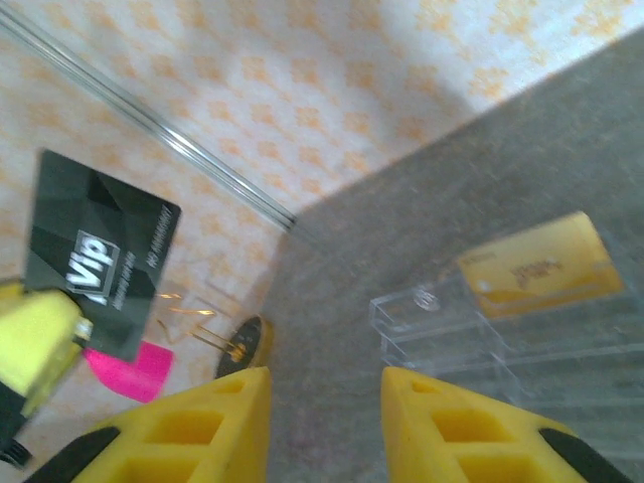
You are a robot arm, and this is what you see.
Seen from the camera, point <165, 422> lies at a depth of 6.9 centimeters.
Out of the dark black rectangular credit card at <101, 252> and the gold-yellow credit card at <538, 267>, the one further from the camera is the gold-yellow credit card.
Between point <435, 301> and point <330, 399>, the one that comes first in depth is point <435, 301>.
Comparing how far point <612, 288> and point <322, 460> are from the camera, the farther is point <322, 460>.
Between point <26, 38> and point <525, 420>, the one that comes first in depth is point <525, 420>.
